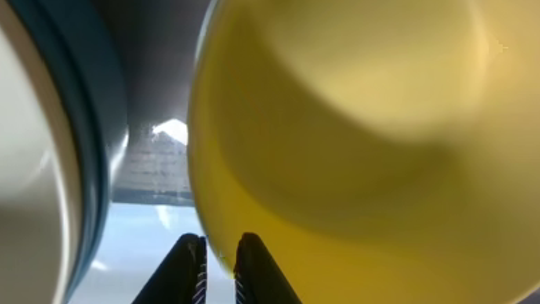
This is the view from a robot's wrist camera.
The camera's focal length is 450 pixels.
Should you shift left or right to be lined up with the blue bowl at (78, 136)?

Left

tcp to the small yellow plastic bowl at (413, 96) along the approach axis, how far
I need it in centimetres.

6.8cm

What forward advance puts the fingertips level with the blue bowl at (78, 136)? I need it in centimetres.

2.6cm

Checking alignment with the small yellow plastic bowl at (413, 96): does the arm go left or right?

Right

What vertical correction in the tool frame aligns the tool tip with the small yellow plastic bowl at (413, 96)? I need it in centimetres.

1.1cm up

